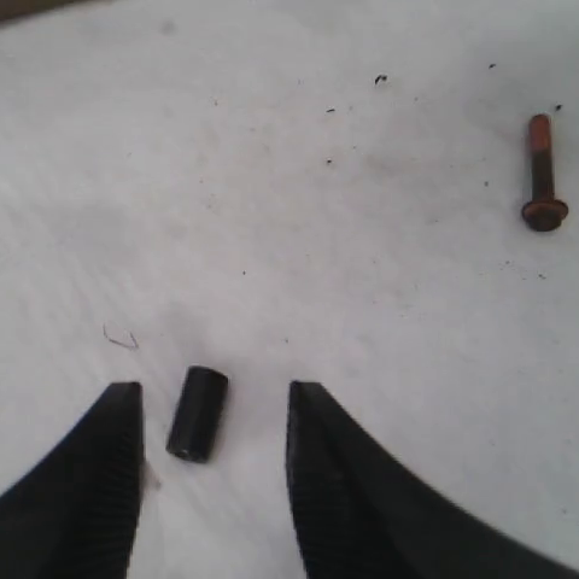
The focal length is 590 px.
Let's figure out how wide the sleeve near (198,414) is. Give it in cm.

About 1.8 centimeters, judging by the image.

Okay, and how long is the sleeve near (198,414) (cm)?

It comes to about 3.7 centimeters.

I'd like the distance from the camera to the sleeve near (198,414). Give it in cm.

Estimated at 23.2 centimeters.

